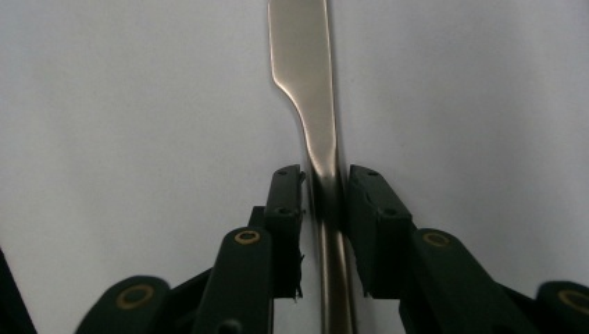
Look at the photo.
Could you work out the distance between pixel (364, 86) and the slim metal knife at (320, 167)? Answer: 3.7 cm
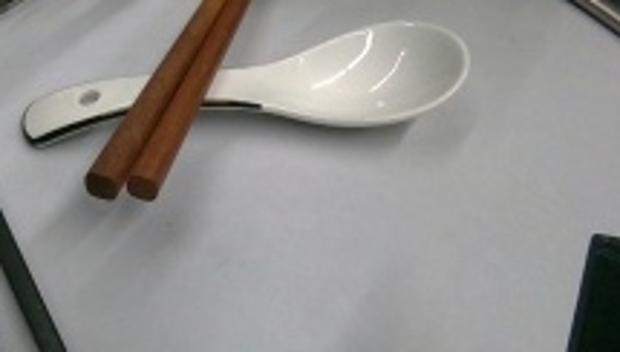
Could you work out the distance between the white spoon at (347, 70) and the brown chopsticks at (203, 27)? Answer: 4.9 cm
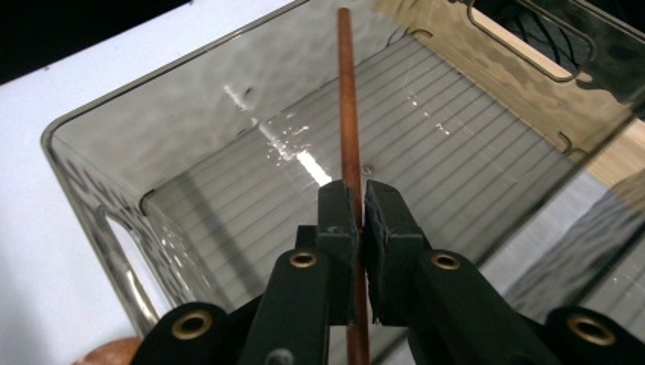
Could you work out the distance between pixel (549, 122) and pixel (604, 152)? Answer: 3.7 cm
